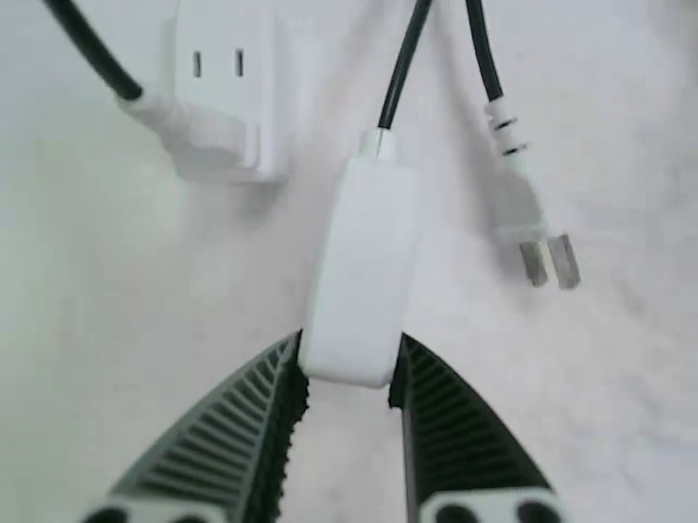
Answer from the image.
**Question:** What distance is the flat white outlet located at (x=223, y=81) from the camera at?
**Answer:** Around 12.8 cm.

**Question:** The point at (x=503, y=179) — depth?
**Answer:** Around 14.2 cm.

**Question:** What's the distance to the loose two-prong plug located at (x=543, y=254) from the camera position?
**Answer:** Around 14.4 cm.

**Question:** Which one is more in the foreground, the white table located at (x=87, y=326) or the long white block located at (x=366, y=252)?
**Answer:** The long white block.

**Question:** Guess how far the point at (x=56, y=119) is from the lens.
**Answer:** Around 16.2 cm.

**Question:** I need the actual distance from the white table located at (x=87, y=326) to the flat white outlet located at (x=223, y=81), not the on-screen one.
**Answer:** Around 10.1 cm.

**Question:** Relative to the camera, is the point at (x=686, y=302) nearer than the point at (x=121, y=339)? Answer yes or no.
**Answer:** Yes.

